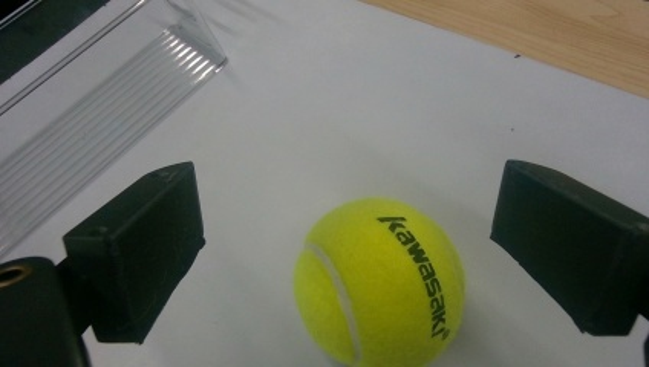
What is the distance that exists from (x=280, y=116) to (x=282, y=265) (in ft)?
0.343

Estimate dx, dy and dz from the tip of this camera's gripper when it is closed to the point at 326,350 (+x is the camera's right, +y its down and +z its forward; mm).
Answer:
(-8, 55, 10)

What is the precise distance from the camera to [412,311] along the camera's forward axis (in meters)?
0.104

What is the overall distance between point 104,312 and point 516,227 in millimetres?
97

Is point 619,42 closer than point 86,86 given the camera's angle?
Yes

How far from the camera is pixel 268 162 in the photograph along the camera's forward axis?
0.219 m

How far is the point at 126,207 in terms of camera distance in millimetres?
70

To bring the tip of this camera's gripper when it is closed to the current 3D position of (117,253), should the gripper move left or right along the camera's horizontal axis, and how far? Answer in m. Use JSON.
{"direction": "left", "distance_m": 0.047}

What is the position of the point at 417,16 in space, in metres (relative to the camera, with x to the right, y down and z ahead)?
(0.070, -0.126, 0.249)

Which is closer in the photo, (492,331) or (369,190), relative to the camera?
(492,331)

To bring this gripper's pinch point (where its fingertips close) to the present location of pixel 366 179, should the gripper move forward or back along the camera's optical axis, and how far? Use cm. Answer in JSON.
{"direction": "forward", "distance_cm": 8.4}

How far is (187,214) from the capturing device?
8.5cm

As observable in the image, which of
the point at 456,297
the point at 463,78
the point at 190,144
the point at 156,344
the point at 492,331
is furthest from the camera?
the point at 190,144

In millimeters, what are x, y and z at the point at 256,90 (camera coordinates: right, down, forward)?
(-51, -70, 252)

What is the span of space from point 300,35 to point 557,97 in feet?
0.608

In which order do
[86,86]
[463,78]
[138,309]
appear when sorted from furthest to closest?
[86,86], [463,78], [138,309]

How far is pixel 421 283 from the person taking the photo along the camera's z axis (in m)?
0.106

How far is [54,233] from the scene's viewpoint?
0.770 feet

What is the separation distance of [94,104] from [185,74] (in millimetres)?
88

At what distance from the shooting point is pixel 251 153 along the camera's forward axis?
22.5cm

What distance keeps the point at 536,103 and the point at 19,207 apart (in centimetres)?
36.7

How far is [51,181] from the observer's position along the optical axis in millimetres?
257

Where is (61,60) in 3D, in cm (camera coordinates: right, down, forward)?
(-26.7, -12.5, 33.7)

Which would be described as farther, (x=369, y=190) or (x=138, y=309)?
(x=369, y=190)

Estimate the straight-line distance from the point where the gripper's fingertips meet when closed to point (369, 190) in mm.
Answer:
82

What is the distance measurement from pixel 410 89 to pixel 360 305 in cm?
15.8

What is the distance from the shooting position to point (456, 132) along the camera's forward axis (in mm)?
196
